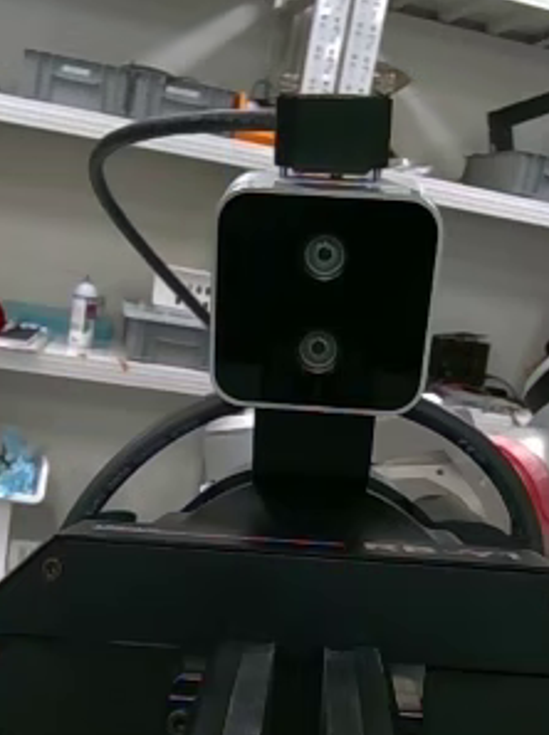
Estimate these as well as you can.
Based on this photo, what's the distance between the point at x=75, y=436 and the point at x=505, y=152? I need it in m. -> About 1.40 metres, straight-line.
camera to the point at x=505, y=152 distance pls
I need it in m. -> Approximately 2.68 metres.
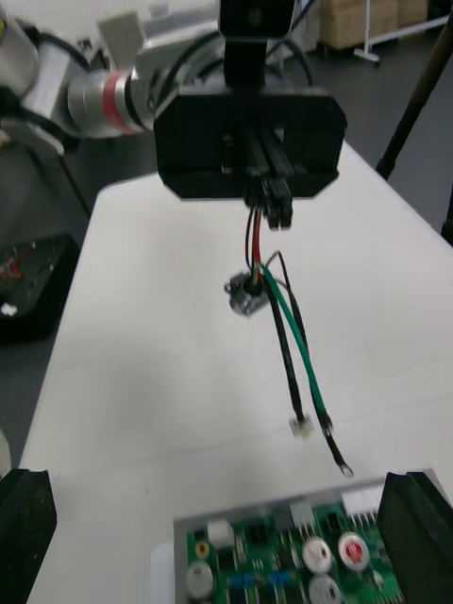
Based on this photo, what's the distance between the point at x=238, y=455 and the point at x=108, y=377? I need it in m. -> About 0.25 metres, straight-line.
camera to the point at x=394, y=549 distance pls
I need it in m. -> Approximately 0.09 metres.
